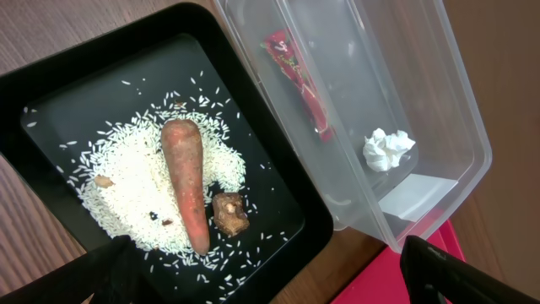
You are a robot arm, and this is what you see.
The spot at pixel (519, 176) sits 44.8 cm from the camera.
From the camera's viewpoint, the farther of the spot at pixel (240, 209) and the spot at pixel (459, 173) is the spot at pixel (459, 173).
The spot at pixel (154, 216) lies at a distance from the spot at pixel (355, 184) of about 18.5 cm.
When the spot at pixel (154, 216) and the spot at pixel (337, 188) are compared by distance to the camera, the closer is the spot at pixel (154, 216).
